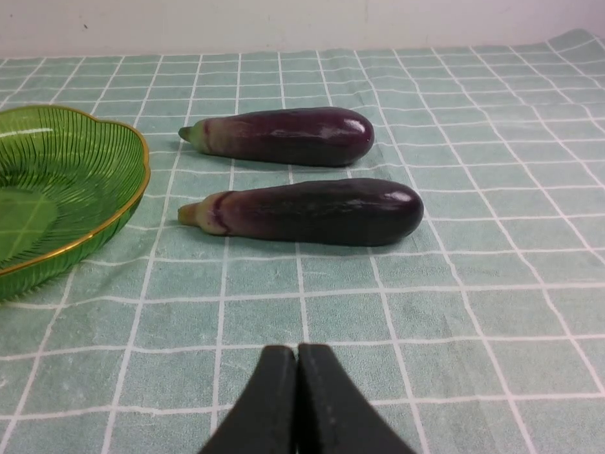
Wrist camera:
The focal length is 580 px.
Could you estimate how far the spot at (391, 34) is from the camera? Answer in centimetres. Maybe 77.2 centimetres.
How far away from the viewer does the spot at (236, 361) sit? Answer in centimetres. I'd say 31.2 centimetres.
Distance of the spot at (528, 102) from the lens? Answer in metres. Around 0.625 metres.
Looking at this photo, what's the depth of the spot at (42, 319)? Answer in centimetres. The camera is 33.7 centimetres from the spot at (42, 319).
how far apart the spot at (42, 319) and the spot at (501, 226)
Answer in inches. Estimated: 12.3 inches.
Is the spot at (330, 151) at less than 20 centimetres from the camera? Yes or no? no
